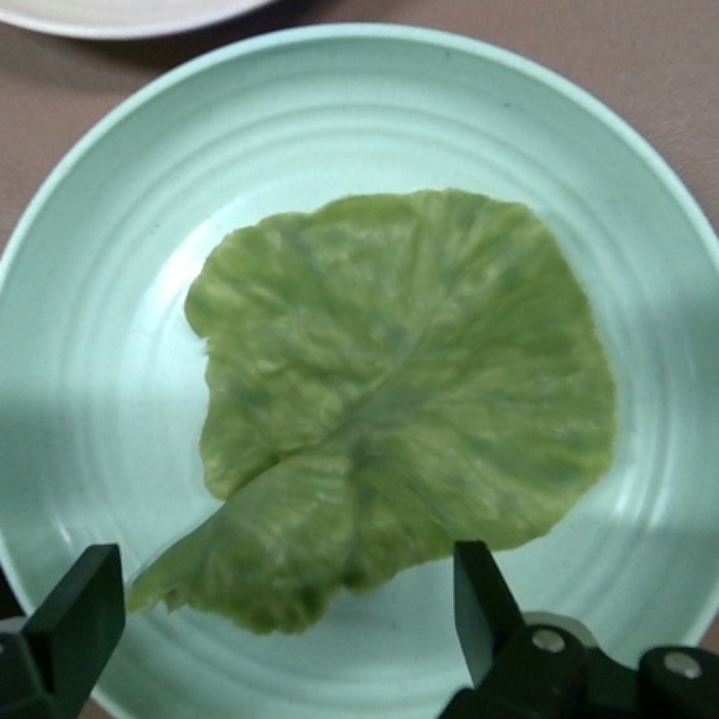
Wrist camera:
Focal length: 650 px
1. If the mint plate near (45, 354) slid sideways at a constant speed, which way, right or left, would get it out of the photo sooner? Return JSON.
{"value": "left"}
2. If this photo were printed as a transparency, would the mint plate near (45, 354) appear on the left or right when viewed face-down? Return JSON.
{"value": "right"}
